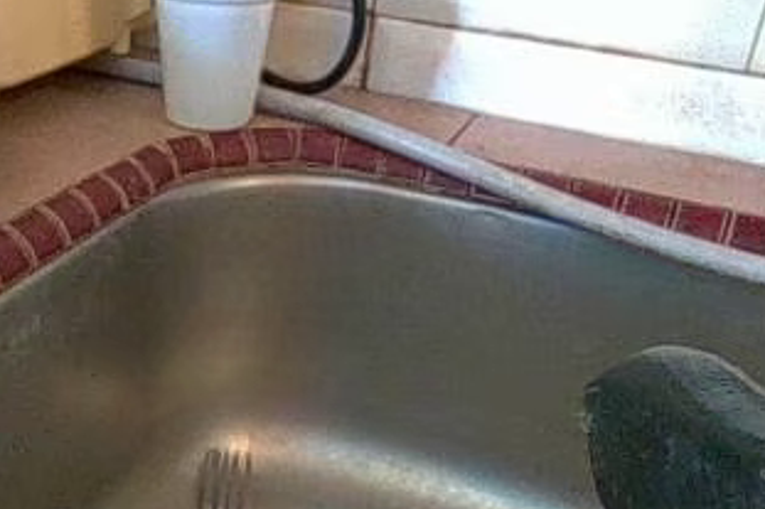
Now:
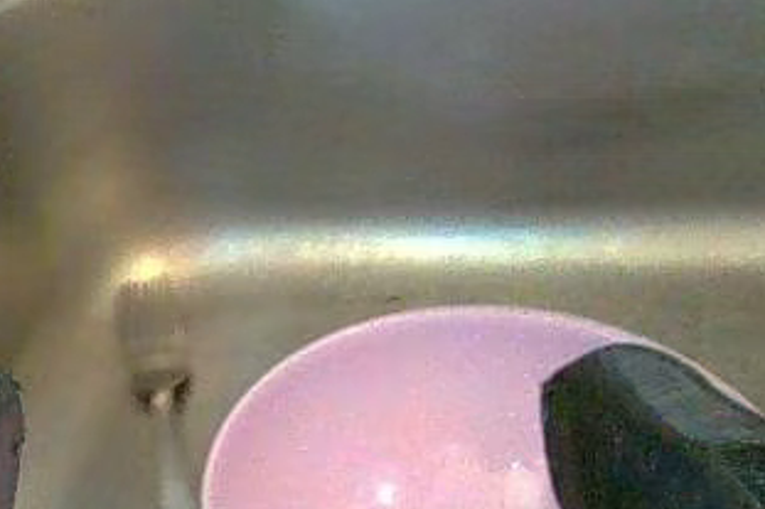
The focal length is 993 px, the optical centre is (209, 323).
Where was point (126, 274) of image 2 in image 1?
[216, 443]
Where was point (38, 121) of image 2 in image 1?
[187, 296]
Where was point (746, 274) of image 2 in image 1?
out of view
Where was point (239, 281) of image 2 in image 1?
[314, 478]
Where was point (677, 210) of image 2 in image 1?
out of view
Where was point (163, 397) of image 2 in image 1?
out of view
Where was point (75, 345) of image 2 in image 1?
[156, 494]
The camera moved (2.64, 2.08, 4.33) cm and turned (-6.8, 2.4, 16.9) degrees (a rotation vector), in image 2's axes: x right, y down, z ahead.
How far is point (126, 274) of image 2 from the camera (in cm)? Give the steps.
Same point in image 1: (216, 443)
Lens distortion: small
Corrected for the turn = (216, 443) rotated by (6.8, -2.4, -16.9) degrees = (192, 325)
Disparity in x = 192 − 126 = 66 px
Pixels from centre = 192 − 209 = -17 px
Depth = (focal length × move right − pixels from centre × move ahead) ÷ disparity = (993 × 2.64 − (-17) × 4.33) ÷ 66 = (2621.52 − (-73.61)) ÷ 66 = 2695.13 ÷ 66 = 40.8 cm
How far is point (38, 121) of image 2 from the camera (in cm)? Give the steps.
Same point in image 1: (187, 296)
Lens distortion: small
Corrected for the turn = (187, 296) rotated by (6.8, -2.4, -16.9) degrees = (121, 192)
Disparity in x = 121 − 38 = 83 px
Pixels from centre = 121 − 209 = -88 px
Depth = (focal length × move right − pixels from centre × move ahead) ÷ disparity = (993 × 2.64 − (-88) × 4.33) ÷ 83 = (2621.52 − (-381.04)) ÷ 83 = 3002.56 ÷ 83 = 36.2 cm
